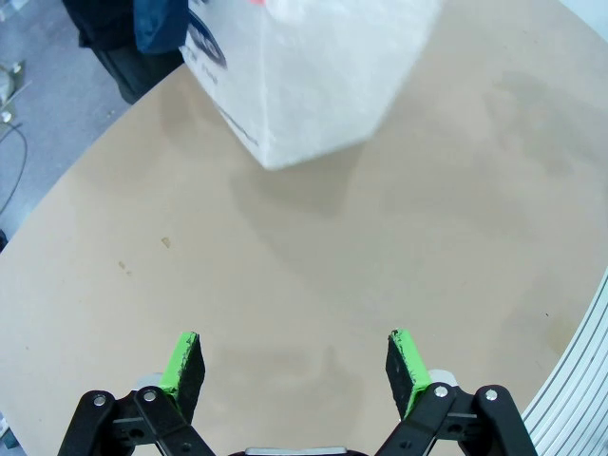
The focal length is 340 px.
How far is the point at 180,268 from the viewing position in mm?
341

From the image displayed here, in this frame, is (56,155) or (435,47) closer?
(435,47)

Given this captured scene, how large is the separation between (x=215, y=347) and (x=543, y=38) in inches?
27.17

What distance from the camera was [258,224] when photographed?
34.7 centimetres

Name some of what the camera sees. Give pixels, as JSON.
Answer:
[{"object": "bag", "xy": [309, 82]}]

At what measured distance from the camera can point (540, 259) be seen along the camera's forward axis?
32.2 cm

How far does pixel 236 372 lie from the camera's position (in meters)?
0.31

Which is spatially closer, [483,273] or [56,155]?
[483,273]

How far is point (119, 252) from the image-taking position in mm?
349

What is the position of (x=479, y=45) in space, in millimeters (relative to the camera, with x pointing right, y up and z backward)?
(268, 280, -403)

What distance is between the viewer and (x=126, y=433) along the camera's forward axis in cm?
8.5

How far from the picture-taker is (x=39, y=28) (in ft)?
7.93

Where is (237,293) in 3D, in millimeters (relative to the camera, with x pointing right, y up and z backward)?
(-58, -56, -330)

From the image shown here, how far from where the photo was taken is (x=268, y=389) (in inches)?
11.92

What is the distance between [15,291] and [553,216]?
679mm

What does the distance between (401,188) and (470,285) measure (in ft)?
0.41

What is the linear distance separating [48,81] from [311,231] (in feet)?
10.04
